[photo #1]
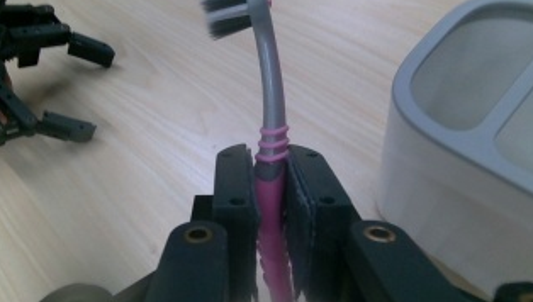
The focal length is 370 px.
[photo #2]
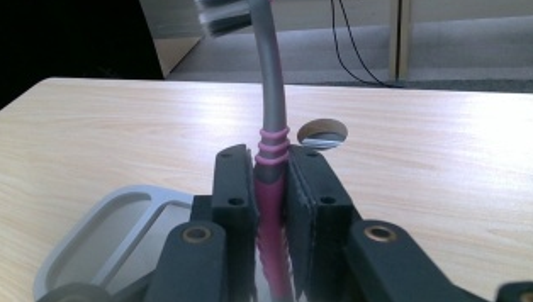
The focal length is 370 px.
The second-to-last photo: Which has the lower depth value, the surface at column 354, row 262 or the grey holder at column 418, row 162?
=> surface at column 354, row 262
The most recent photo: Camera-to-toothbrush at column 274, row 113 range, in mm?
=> 95
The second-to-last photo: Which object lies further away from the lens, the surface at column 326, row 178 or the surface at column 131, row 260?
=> surface at column 131, row 260
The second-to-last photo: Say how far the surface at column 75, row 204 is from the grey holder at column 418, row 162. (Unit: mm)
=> 243
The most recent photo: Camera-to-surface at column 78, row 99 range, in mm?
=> 553
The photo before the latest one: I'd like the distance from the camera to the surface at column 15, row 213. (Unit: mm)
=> 278
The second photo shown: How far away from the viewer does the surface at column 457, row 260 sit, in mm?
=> 255
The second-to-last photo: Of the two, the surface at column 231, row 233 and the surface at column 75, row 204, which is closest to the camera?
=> surface at column 231, row 233
